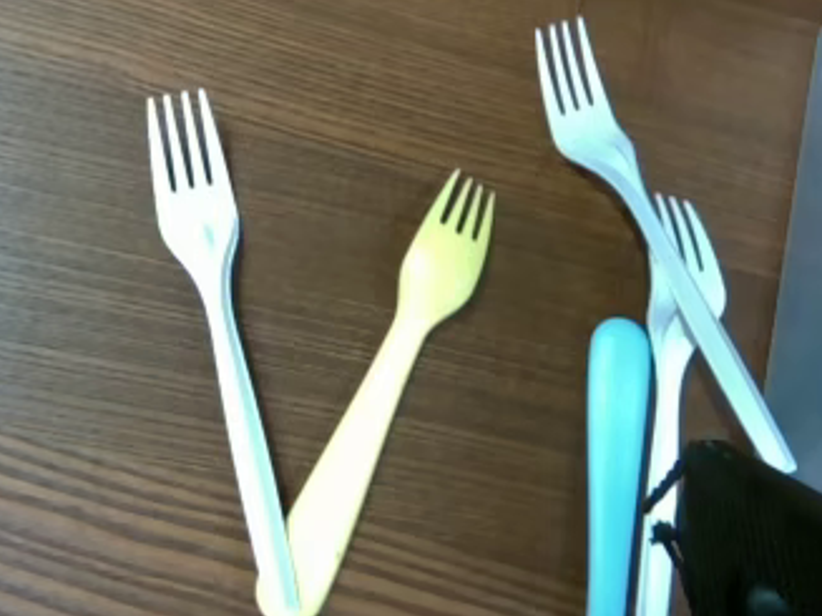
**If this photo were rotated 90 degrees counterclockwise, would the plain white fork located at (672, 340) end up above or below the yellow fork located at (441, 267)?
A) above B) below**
A

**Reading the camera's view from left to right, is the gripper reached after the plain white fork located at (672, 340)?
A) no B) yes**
A

